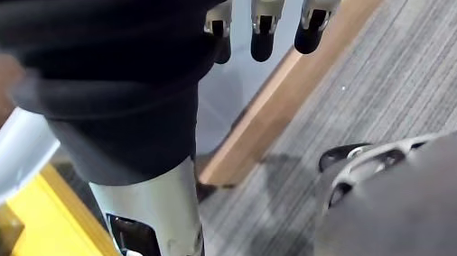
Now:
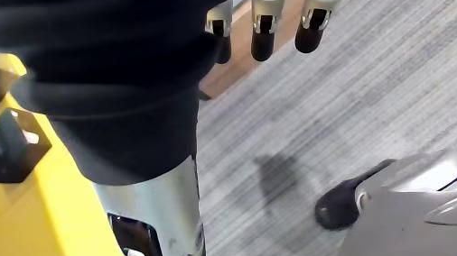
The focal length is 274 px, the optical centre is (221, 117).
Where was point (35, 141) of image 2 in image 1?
out of view
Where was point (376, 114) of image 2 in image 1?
hidden
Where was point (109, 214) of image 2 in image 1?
on the gripper
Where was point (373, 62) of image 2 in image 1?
[403, 110]
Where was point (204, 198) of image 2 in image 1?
out of view
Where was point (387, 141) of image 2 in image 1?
hidden
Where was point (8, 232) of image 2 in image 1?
out of view
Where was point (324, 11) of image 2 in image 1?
on the gripper
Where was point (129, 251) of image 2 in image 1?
on the gripper
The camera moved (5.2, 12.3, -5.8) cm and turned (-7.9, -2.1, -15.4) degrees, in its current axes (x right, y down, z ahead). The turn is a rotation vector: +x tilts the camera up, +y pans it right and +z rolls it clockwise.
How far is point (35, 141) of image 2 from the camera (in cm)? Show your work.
In image 1: out of view, so can't triangulate
Depth by eye ~ 52.3 cm
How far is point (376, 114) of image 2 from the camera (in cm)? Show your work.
In image 1: hidden, so can't triangulate
Depth by eye ~ 54.3 cm
